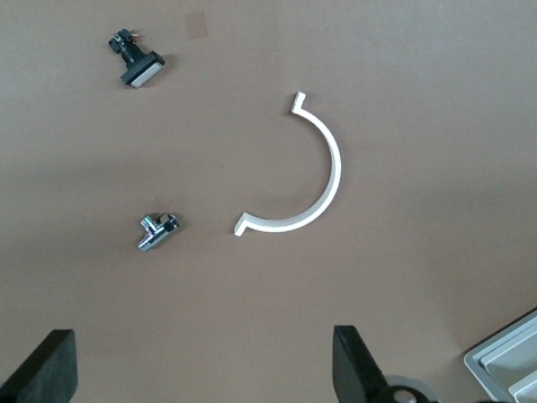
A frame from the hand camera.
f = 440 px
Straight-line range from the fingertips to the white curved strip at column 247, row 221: 0.385 metres.
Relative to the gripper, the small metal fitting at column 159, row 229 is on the left.
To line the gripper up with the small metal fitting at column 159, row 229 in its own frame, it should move 0.085 metres to the left and 0.043 metres down.
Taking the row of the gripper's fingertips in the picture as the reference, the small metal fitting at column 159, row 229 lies above it.
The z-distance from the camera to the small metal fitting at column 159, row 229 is 0.550 metres.
